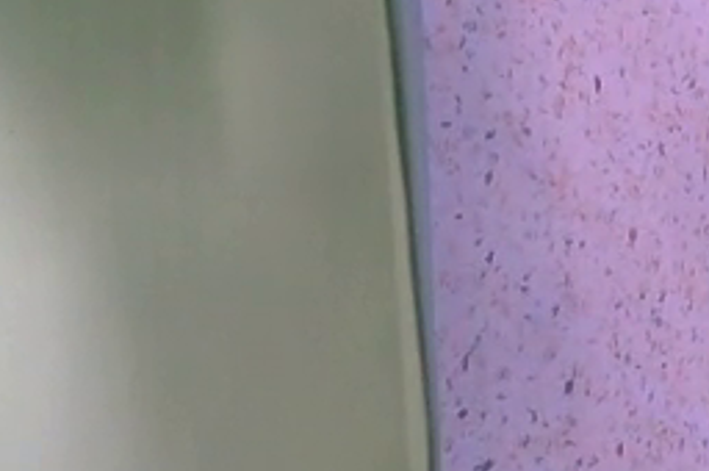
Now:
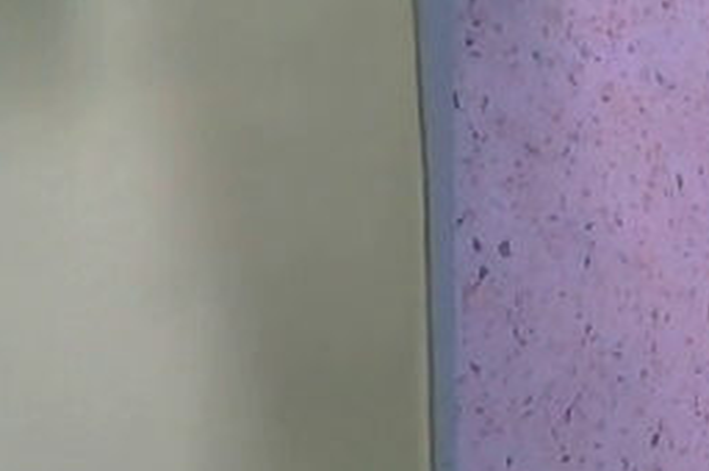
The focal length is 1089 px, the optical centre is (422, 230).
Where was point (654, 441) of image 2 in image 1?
[568, 389]
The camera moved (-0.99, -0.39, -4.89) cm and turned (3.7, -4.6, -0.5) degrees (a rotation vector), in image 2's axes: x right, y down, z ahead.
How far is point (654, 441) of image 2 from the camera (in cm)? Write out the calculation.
Match in image 1: (568, 389)
Lens distortion: small
With the camera's turn undone = (568, 389) rotated by (-3.7, 4.6, 0.5) degrees = (659, 466)
Parallax in y = 466 - 441 = 25 px
Pixels from centre = 466 - 230 = 236 px
Depth = (focal length * move down - pixels from centre * move ahead) / parallax = (1089 * (-0.39) - 236 * (-4.89)) / 25 = (-424.71 - (-1154.04)) / 25 = 729.33 / 25 = 29.2 cm
